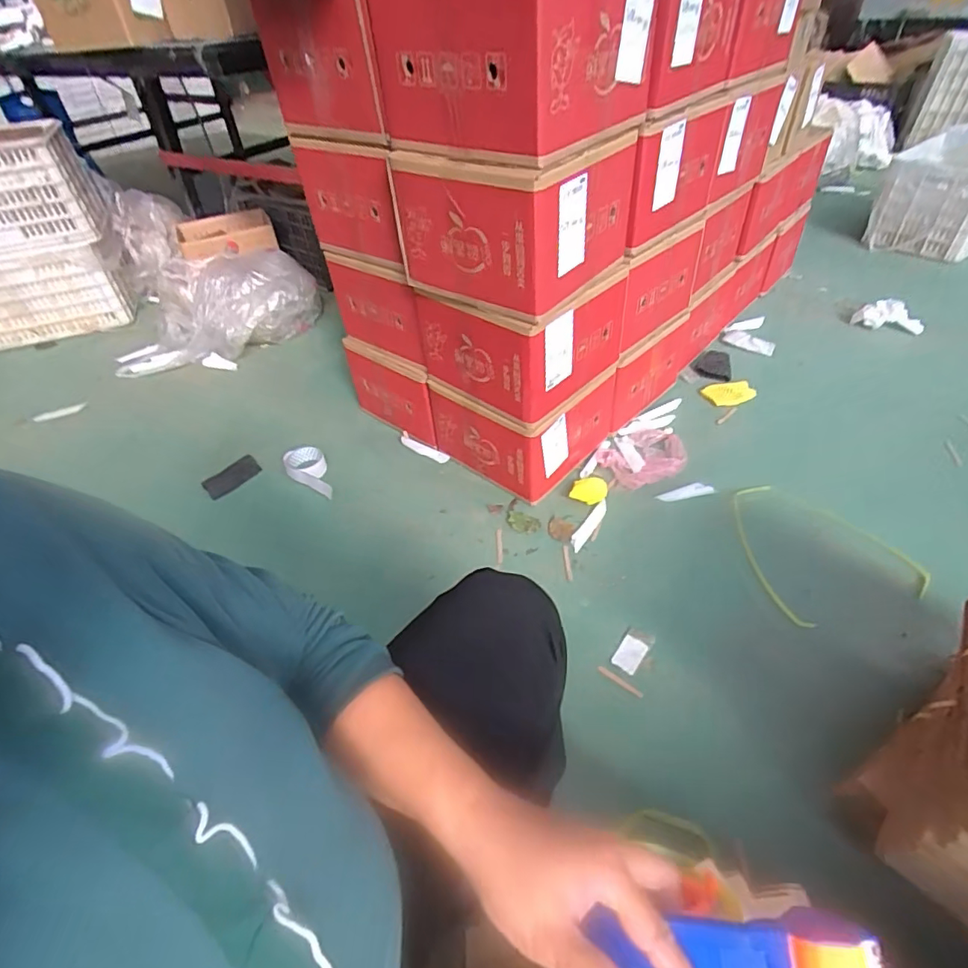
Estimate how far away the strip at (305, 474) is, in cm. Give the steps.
Opposite edges: (285, 452), (331, 499)
True size ≈ 15.3 cm
Size in the image = √((331 − 285)² + (499 − 452)²) = 66 px
Focal length ≈ 540 px
Depth = focal length × true size ÷ size in the image = 540 × 15.3 ÷ 66 = 125.2 cm
